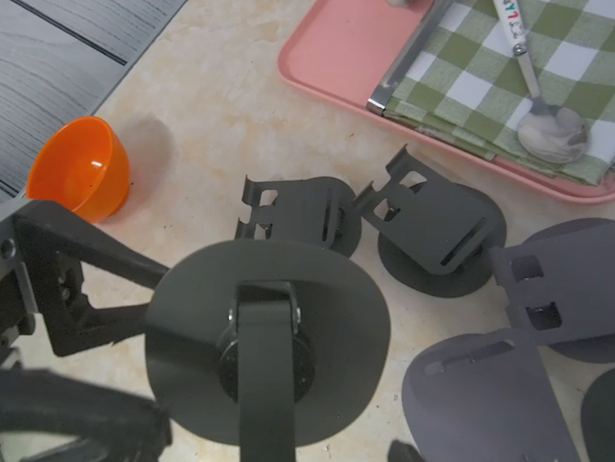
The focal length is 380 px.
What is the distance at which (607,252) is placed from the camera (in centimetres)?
24.2

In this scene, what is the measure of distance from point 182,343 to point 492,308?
21.9cm

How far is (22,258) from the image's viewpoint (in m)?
0.133

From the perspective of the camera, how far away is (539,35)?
307mm

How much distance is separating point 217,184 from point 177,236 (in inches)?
2.43

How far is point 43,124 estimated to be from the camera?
0.513m

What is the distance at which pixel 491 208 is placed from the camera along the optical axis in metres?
0.270

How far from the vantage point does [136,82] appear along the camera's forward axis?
0.465m

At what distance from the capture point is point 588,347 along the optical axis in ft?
0.793

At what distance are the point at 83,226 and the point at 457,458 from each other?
20.4 centimetres

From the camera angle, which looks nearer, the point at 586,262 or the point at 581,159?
the point at 586,262

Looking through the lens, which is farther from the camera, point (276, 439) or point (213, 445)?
point (213, 445)

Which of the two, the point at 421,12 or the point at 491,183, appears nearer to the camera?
the point at 491,183

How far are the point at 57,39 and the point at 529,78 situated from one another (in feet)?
1.782

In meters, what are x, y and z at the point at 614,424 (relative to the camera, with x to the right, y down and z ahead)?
(0.168, 0.100, 0.226)

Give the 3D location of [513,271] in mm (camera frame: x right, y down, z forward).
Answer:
(132, 24, 261)

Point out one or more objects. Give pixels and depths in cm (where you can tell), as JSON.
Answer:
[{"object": "dark phone stand", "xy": [267, 339]}, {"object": "spoon", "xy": [554, 133], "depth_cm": 26.3}]

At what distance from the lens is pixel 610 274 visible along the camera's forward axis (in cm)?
23.7
